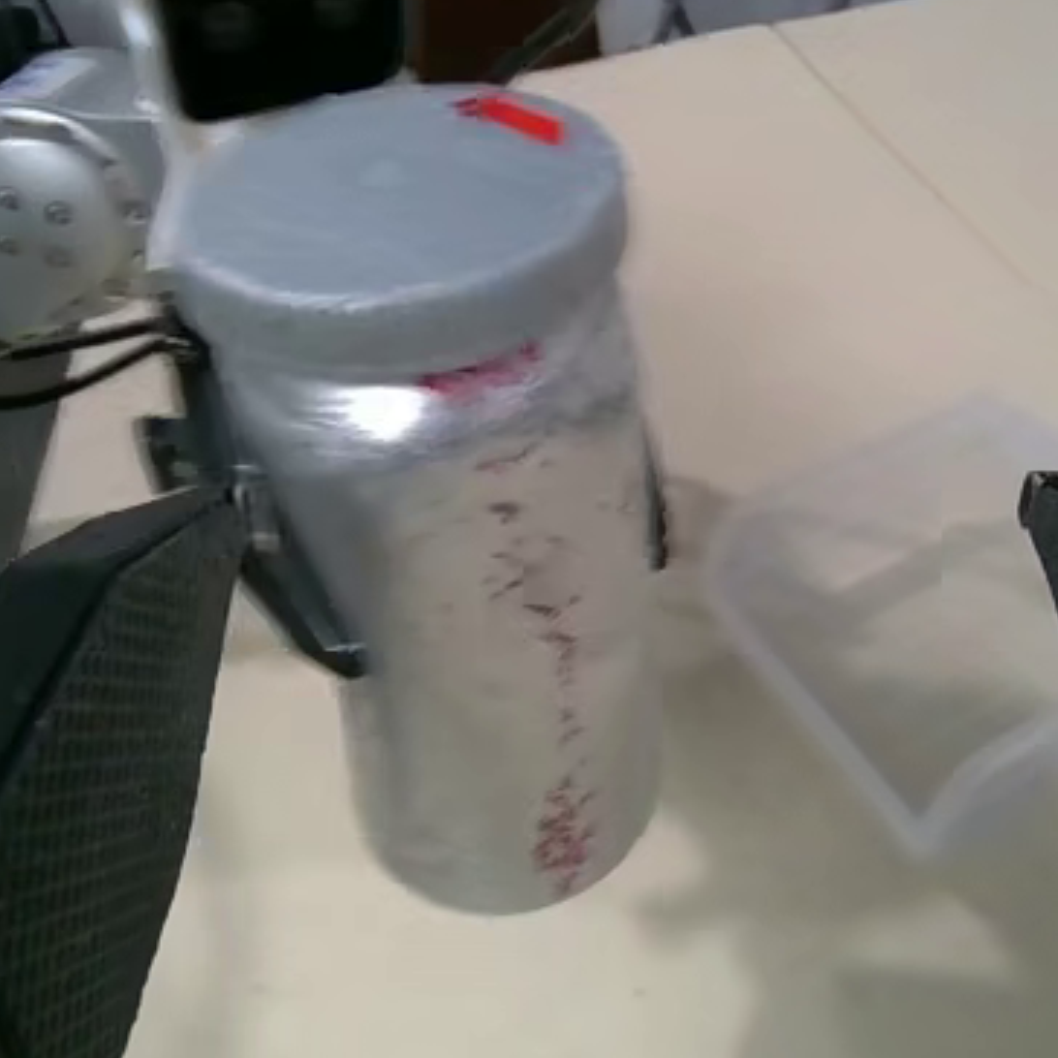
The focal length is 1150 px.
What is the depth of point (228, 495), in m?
0.10
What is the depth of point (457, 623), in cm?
13.1
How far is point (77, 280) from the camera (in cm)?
27.7
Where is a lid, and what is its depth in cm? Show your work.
Pixel: (405, 228)
Edges: (175, 228), (623, 228)
Apparent size = 623 − 175 = 448 px
True size ≈ 4.7 cm
Distance from the camera = focal length × true size ÷ apparent size = 1150 × 4.7 ÷ 448 = 12.1 cm
